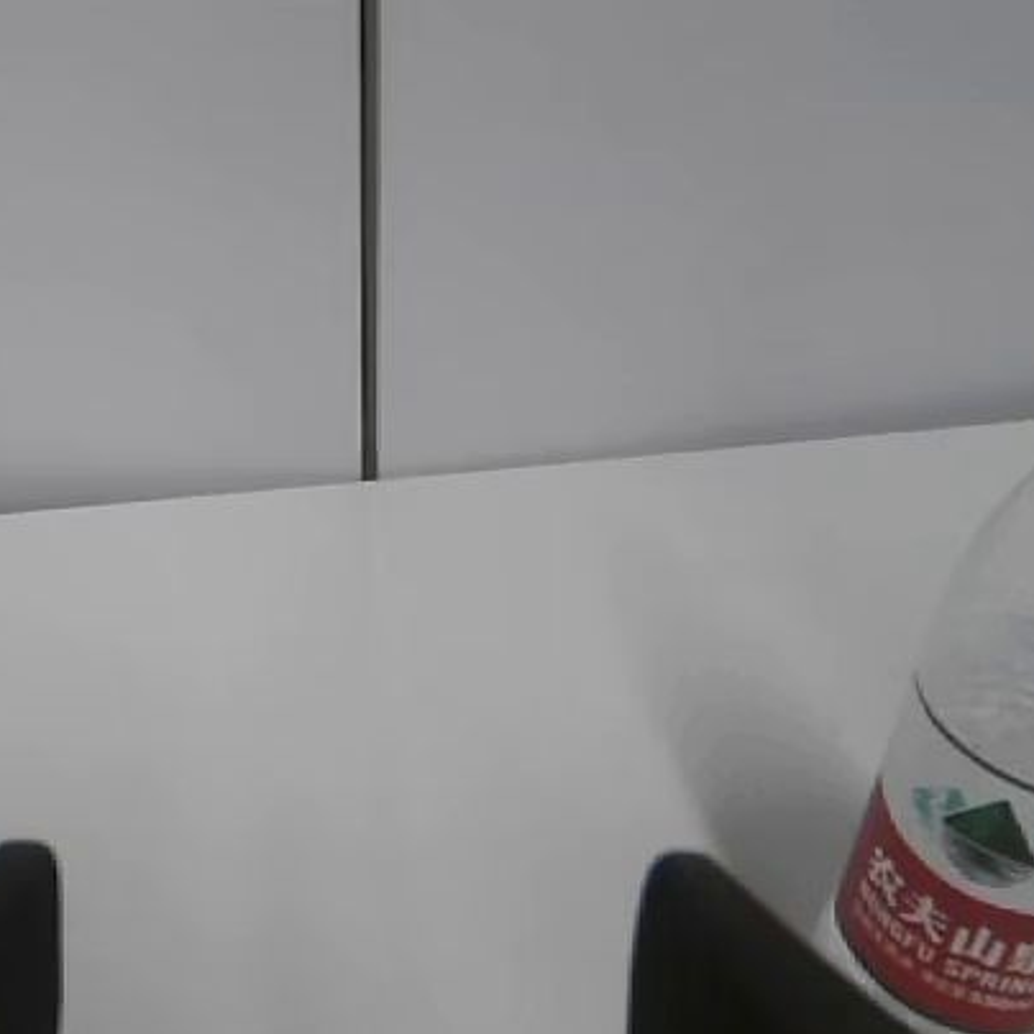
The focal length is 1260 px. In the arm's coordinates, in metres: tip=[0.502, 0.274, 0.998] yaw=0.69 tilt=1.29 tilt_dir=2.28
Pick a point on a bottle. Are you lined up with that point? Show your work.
Bottle: pixel (1017, 794)
Where the gripper would land if lowered straight down: below the image
Error right in the image ≈ 0.140 m
Error up in the image ≈ 0.116 m
Image right, in the arm's axes = (cos(yaw), sin(yaw)) = (cos(0.69), sin(0.69)) = (0.771, 0.637)
Image up, in the arm's axes = (-sin(yaw), cos(yaw)) = (-0.637, 0.771)
Move = error right × image right + error up × image up = 0.140 × (0.771, 0.637) + 0.116 × (-0.637, 0.771) = (0.034, 0.179) m
Target = tip + move = (0.502, 0.274) + (0.034, 0.179) = (0.536, 0.453) m
Distance to move = √(0.034² + 0.179²) = 0.182 m
Lined up (within 0.02 m)? 0.182 ≥ 0.02, so no
